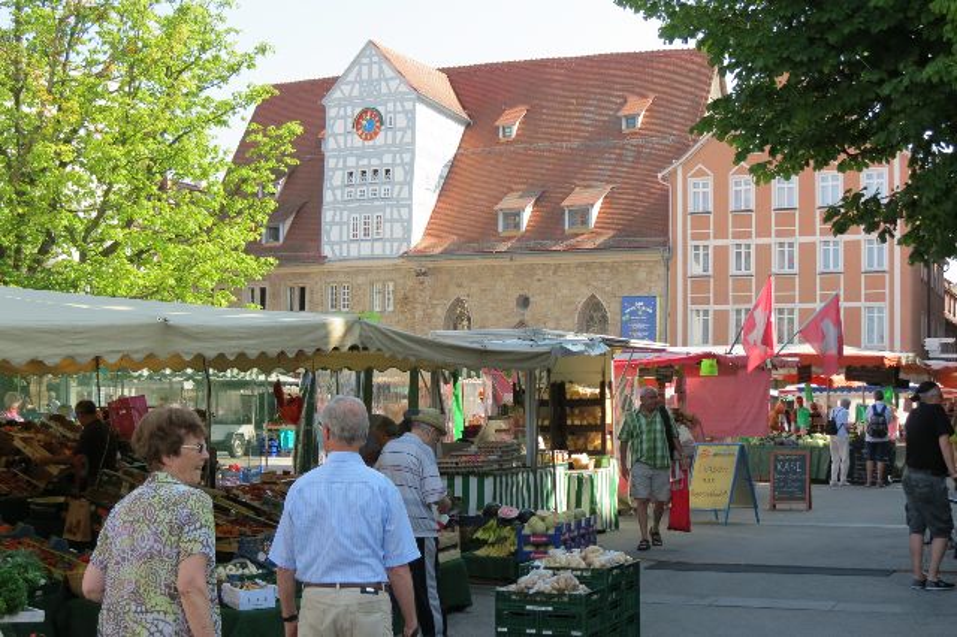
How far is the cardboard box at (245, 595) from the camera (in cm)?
878.9
